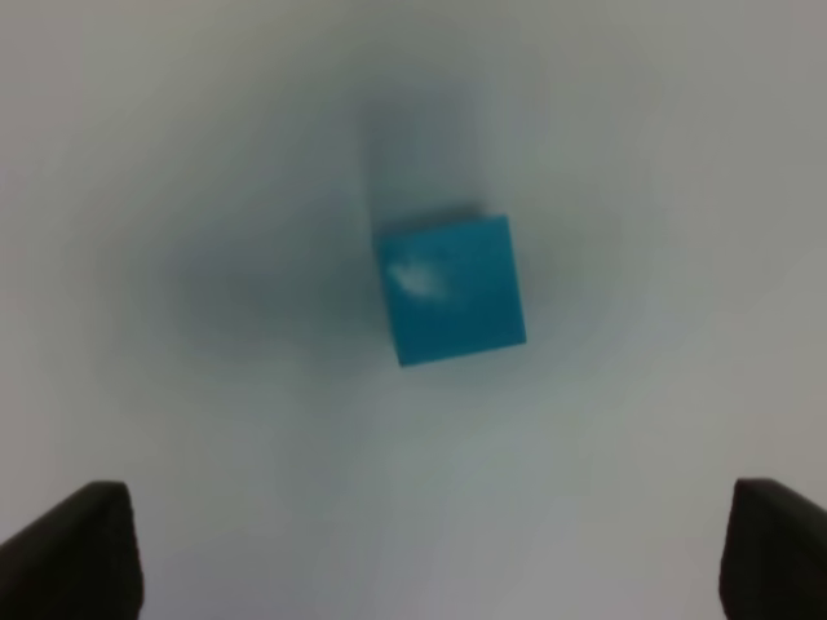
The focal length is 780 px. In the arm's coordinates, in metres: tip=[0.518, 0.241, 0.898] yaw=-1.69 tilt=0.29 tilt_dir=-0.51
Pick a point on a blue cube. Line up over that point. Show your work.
Blue cube: at (452, 291)
Where the gripper would land: (382, 347)
Offset right in the image ≈ 0.021 m
Offset up in the image ≈ 0.021 m
Image right, in the arm's axes = (cos(yaw), sin(yaw)) = (cos(-1.69), sin(-1.69)) = (-0.119, -0.993)
Image up, in the arm's axes = (-sin(yaw), cos(yaw)) = (0.993, -0.119)
Move = offset right · image right + offset up · image up = 0.021 · (-0.119, -0.993) + 0.021 · (0.993, -0.119) = (0.018, -0.023) m
Goal = tip + move = (0.518, 0.241) + (0.018, -0.023) = (0.536, 0.218) m
Length of the move = √(0.018² + (-0.023)²) = 0.029 m
Lined up to begin with (within 0.02 m)? 0.029 ≥ 0.02, so no
